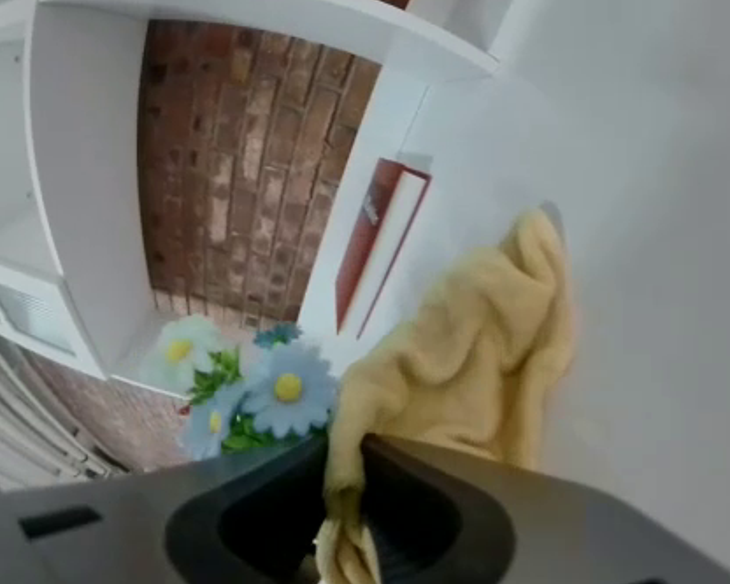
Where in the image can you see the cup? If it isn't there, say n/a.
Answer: n/a
